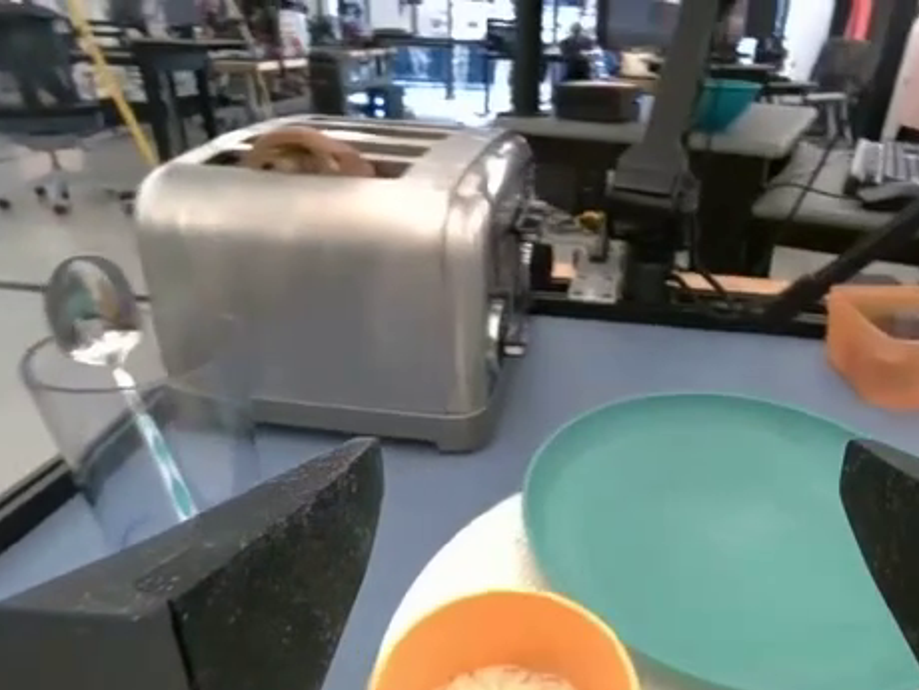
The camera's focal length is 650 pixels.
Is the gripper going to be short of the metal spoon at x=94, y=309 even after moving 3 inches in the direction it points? Yes.
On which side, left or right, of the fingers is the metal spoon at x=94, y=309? left
